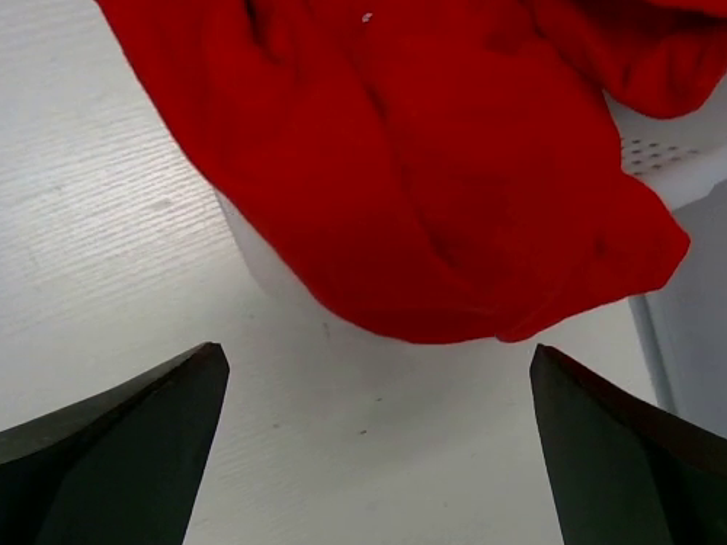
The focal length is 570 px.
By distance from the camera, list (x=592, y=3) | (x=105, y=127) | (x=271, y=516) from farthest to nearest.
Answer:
(x=271, y=516)
(x=105, y=127)
(x=592, y=3)

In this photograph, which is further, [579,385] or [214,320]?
[214,320]

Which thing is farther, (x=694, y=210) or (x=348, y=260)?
(x=694, y=210)

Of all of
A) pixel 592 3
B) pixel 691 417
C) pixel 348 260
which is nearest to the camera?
pixel 348 260

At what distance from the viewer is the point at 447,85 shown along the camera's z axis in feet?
0.669

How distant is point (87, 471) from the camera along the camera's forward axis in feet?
0.281

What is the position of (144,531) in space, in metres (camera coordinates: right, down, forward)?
(-0.040, 0.047, 0.104)

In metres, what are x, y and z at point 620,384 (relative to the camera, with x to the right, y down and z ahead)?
(0.174, 0.076, 0.371)

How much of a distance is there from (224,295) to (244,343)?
3.0 centimetres

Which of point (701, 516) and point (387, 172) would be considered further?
point (387, 172)

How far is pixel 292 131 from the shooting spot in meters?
0.189

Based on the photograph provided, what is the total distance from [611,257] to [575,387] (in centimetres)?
15.4

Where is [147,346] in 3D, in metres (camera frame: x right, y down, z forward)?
(-0.119, 0.041, 0.321)

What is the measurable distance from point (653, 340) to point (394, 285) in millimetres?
264

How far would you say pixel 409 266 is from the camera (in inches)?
7.57

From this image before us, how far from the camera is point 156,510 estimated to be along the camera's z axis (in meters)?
0.108

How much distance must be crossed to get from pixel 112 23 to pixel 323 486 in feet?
0.876

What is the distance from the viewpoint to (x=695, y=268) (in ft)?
1.222

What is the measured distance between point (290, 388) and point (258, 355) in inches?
1.08

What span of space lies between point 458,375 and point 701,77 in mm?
208

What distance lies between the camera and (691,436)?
0.083 m

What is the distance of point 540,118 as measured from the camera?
8.67 inches

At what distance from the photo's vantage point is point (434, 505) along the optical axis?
1.168 ft
